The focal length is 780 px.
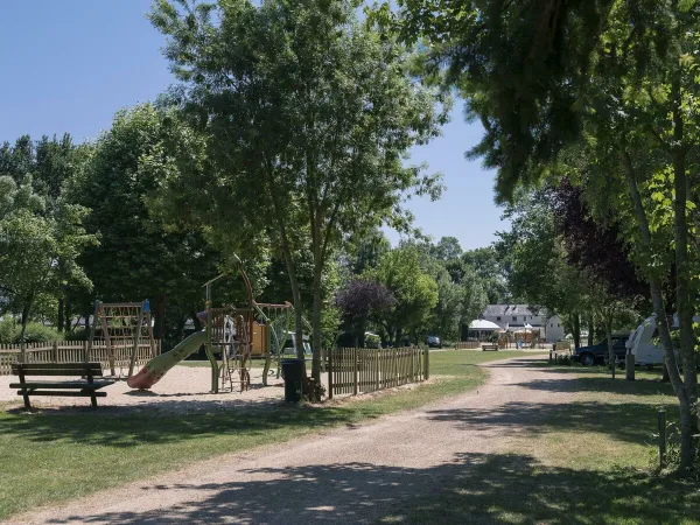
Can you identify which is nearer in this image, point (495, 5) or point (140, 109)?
point (495, 5)

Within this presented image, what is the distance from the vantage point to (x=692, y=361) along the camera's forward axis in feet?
30.2

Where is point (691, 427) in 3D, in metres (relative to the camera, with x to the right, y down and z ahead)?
(4.05, 1.96, 9.20)

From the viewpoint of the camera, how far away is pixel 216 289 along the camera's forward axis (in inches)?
1599

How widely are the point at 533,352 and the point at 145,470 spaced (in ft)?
210

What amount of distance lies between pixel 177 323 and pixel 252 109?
3797 centimetres

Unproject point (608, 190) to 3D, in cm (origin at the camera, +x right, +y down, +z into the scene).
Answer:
(342, -95, 1025)

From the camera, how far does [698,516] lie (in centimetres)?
716

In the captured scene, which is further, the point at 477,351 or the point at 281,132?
the point at 477,351

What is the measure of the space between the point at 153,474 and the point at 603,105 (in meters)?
6.62

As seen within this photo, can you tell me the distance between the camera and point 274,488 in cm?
836

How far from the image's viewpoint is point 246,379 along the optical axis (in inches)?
864

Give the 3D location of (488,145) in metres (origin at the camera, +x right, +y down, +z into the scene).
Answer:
(1.50, -1.27, 8.43)

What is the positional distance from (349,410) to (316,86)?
23.6 ft

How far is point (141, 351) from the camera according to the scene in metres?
30.5

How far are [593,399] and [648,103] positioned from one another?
12.5 m

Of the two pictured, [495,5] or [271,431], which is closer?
[495,5]

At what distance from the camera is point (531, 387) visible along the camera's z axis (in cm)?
2417

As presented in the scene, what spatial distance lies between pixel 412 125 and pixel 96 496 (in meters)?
12.5

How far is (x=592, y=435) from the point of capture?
1309cm

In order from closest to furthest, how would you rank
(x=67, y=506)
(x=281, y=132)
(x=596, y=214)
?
(x=67, y=506)
(x=596, y=214)
(x=281, y=132)

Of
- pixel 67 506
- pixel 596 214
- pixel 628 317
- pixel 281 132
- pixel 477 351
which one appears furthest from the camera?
pixel 477 351

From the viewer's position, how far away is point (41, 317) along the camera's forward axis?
53.8 m
